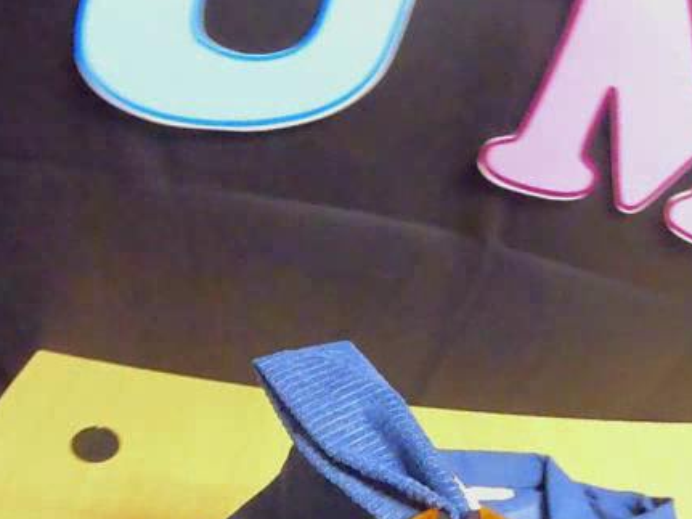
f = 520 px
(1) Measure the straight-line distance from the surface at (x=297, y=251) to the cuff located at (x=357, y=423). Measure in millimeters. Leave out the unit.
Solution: 337
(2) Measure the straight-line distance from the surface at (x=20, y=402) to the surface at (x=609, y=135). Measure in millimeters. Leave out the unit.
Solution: 724
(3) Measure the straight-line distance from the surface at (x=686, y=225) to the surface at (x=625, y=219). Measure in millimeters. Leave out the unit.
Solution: 74
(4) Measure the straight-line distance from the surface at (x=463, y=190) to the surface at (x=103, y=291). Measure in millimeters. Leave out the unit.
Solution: 384
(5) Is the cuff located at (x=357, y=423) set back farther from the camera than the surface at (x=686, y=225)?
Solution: no
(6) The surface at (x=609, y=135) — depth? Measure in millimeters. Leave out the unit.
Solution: 423
